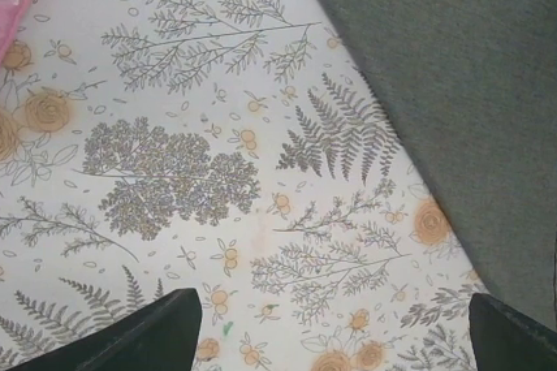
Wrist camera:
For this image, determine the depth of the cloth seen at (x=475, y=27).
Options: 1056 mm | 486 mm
486 mm
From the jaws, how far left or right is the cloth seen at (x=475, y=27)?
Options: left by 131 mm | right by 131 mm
right by 131 mm
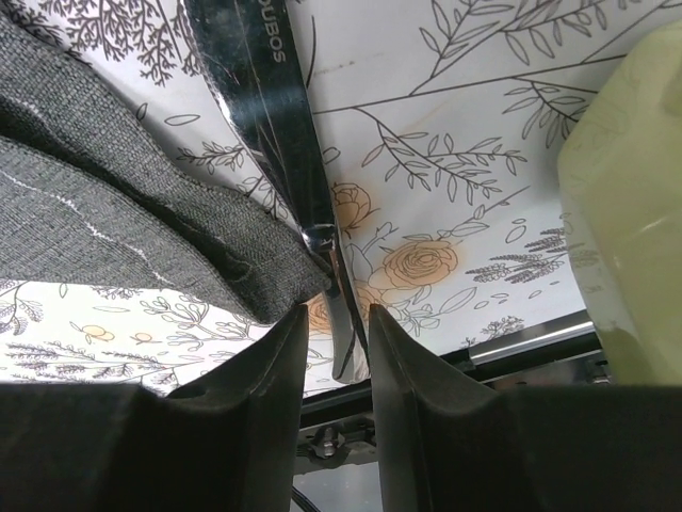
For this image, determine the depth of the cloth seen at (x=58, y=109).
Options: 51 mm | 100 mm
100 mm
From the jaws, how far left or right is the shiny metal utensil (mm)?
Left by 19 mm
